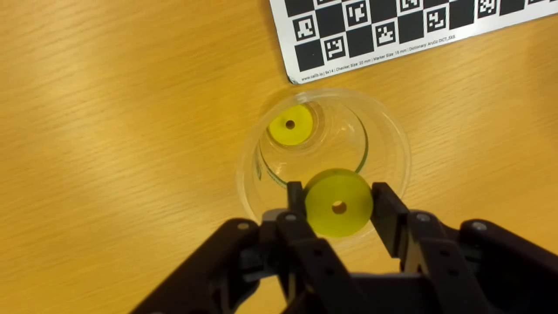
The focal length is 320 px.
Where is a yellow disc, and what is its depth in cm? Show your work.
Pixel: (344, 220)
Edge pixels: (333, 168), (344, 236)
Size in the image = √((344 - 333)² + (236 - 168)²) = 69 px
Actual size ≈ 3.7 cm
Distance from the camera = focal length · actual size / size in the image = 320 · 3.7 / 69 = 17.2 cm
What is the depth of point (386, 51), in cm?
25.0
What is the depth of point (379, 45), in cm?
24.8
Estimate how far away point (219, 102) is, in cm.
25.8
